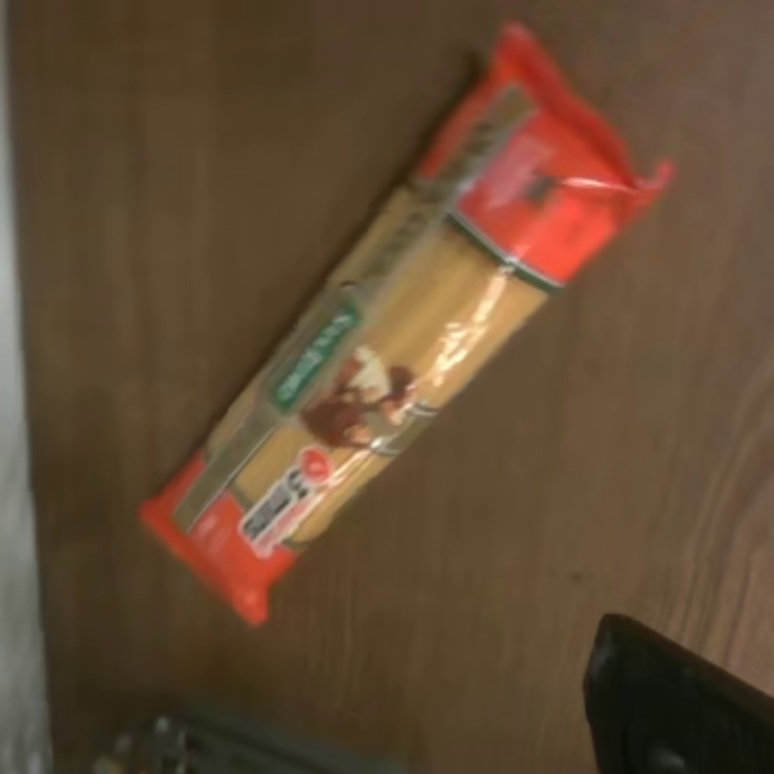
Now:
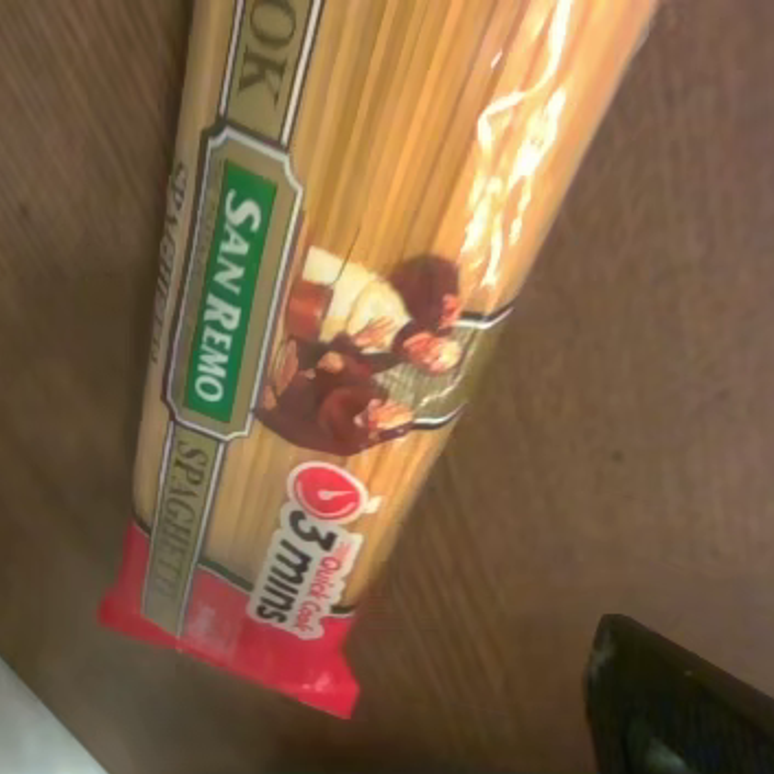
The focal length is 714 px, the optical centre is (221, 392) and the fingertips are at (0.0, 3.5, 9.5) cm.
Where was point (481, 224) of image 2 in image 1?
[432, 367]
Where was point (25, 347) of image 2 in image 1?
[194, 341]
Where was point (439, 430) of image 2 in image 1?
[383, 457]
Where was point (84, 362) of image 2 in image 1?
[218, 363]
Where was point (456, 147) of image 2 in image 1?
[434, 333]
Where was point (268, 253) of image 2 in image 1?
[345, 339]
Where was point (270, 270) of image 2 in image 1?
[342, 346]
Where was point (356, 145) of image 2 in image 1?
[397, 314]
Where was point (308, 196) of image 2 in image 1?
[371, 324]
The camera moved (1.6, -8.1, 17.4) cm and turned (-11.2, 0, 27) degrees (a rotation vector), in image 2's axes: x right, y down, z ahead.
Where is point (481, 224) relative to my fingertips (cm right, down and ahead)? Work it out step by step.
Same point in image 1: (432, 367)
Lens distortion: small
With the camera's turn undone = (432, 367) rotated by (11.2, 0, -27) degrees = (371, 131)
Shift in x = 371 - 481 = -110 px
Pixels from centre = 371 - 221 = 150 px
Depth = (focal length · move right - pixels from centre · move ahead) / shift = (714 · 1.6 - 150 · 17.4) / (-110) = (1142.4 - 2610) / (-110) = -1467.6 / (-110) = 13.3 cm
Right of the camera = (x - centre x) · depth / focal length = (481 - 221) · 13.3 / 714 = 4.8 cm
Down from the camera = (y - centre y) · depth / focal length = (224 - 392) · 13.3 / 714 = -3.1 cm
Offset = (right, down, depth) - fingertips = (4.8, -3.1, 13.3) - (0.0, 3.5, 9.5) = (4.8, -6.6, 3.8) cm
Between the fingers? no
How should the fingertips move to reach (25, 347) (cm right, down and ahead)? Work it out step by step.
Same point in image 1: (194, 341)
Lens distortion: small
With the camera's turn undone = (194, 341) rotated by (11.2, 0, -27) degrees = (139, 221)
Shift in y = 221 - 347 = -126 px
Pixels from centre = 221 - 392 = -171 px
Depth = (focal length · move down - pixels from centre · move ahead) / shift = (714 · (-8.1) - (-171) · 17.4) / (-126) = (-5783.4 - (-2975.4)) / (-126) = -2808 / (-126) = 22.3 cm
Right of the camera = (x - centre x) · depth / focal length = (25 - 221) · 22.3 / 714 = -6.1 cm
Down from the camera = (y - centre y) · depth / focal length = (347 - 392) · 22.3 / 714 = -1.4 cm
Offset = (right, down, depth) - fingertips = (-6.1, -1.4, 22.3) - (0.0, 3.5, 9.5) = (-6.1, -4.9, 12.8) cm
Between the fingers? no
